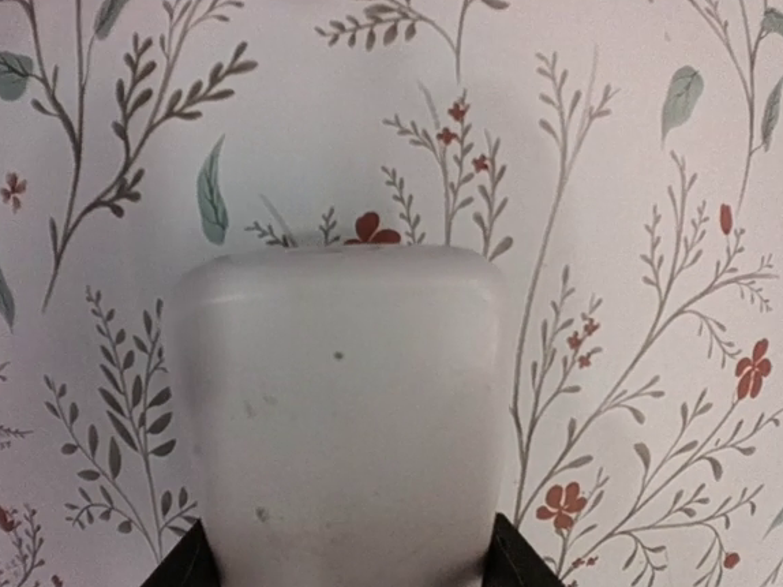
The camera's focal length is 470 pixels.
Q: The flower-printed table cover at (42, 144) sits on which side of the fingers, left or right?
A: Left
Q: which direction should the robot hand go, and how much, to face the remote control straight on
A: 0.2 cm left; 4.4 cm up
Q: How far ahead of the fingertips is the flower-printed table cover, measured along the gripper's pointing direction?
A: ~5.0 cm
Q: What's the image-vertical offset of the flower-printed table cover from the gripper's line in the wrist camera?
A: 8.2 cm up
